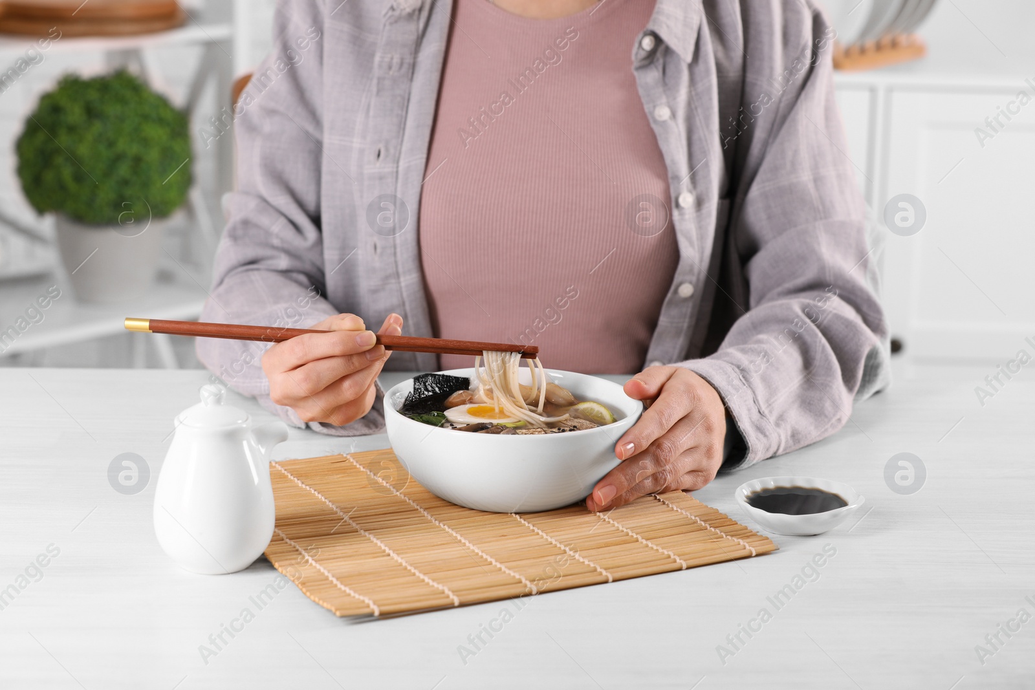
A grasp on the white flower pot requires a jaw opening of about 0.099m.
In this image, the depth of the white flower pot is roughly 1.974m.
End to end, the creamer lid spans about 0.037m.
